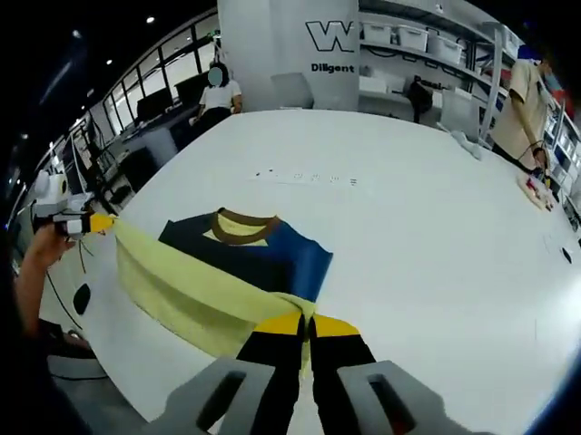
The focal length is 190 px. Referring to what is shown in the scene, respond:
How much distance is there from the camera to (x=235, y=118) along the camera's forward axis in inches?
33.33

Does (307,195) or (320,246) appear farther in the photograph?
(307,195)

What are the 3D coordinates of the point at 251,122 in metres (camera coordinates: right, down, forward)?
(-0.226, -0.468, 0.745)

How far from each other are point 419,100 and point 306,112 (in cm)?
140.2

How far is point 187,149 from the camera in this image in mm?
646

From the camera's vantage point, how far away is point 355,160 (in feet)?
1.52

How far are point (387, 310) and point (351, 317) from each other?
0.167 feet

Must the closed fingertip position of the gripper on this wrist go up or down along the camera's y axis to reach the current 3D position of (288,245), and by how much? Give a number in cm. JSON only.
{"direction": "up", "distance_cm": 2.7}

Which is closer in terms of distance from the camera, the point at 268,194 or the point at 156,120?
the point at 268,194

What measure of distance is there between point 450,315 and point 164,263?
376mm

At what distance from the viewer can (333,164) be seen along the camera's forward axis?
0.46 m

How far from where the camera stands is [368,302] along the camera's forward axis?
0.24 meters

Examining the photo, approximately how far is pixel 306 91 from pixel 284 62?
0.70m

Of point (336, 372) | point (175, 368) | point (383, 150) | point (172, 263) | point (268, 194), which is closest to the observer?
point (336, 372)

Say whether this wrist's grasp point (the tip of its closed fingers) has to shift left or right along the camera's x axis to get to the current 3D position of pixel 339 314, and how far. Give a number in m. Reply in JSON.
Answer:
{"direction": "right", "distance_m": 0.038}

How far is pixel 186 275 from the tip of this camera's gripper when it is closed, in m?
0.12

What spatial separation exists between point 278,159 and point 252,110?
230.5 centimetres

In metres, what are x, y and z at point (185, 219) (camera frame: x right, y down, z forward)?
(-0.254, -0.016, 0.362)

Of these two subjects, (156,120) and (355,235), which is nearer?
(355,235)

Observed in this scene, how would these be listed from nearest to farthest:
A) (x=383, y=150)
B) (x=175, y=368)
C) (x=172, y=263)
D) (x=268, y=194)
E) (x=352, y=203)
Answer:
1. (x=172, y=263)
2. (x=175, y=368)
3. (x=352, y=203)
4. (x=268, y=194)
5. (x=383, y=150)

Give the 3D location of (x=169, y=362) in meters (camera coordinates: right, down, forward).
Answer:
(-0.199, 0.204, 0.178)

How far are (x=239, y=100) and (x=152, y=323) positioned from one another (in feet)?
6.83

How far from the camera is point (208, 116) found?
1.56 metres

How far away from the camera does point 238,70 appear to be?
5.708ft

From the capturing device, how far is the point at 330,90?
6.357 feet

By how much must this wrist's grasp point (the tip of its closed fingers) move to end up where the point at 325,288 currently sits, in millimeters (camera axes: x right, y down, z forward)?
(21, 30, 129)

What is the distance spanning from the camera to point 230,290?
13.7cm
